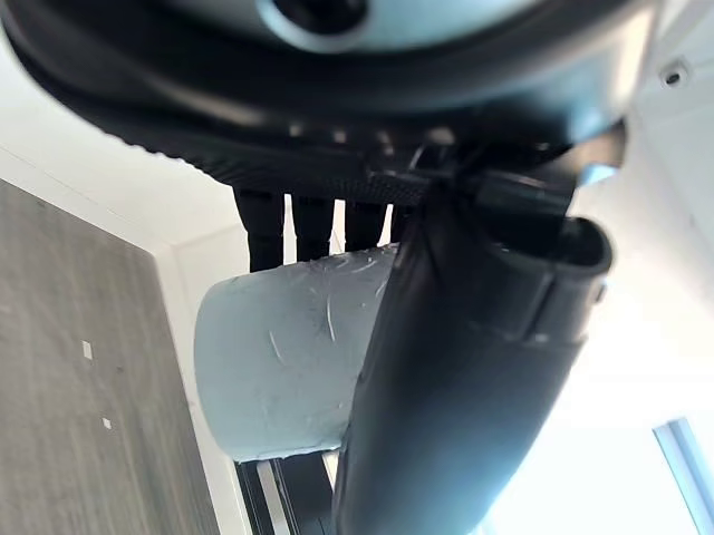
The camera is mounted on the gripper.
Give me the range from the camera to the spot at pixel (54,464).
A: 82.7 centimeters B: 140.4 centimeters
A
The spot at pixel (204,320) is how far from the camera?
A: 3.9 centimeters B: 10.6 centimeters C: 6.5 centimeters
B
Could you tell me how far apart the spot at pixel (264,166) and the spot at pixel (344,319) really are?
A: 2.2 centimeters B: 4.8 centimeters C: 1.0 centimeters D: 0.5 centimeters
B
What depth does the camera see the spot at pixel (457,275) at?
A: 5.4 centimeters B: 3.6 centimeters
A
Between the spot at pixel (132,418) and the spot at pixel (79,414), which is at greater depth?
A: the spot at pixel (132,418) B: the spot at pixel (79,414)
A
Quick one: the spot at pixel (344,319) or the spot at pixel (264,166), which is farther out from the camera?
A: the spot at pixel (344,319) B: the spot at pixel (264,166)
A
